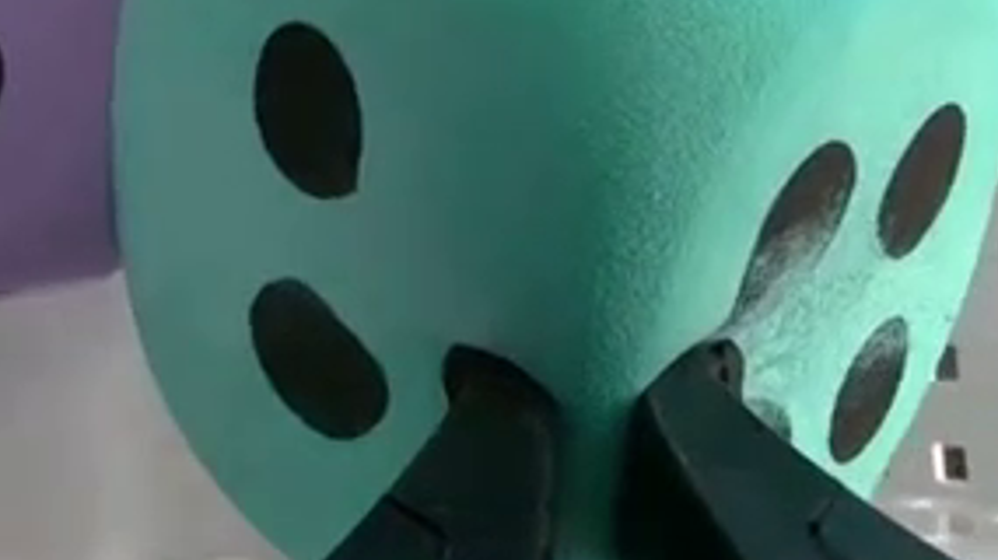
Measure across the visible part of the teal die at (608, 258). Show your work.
Physical size: about 9.9 cm
Edges: (119, 186), (957, 311)
Apparent size = sqrt((957 - 119)^2 + (311 - 186)^2) = 847 px
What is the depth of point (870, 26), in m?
0.10
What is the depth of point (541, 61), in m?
0.09
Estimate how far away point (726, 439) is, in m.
0.08
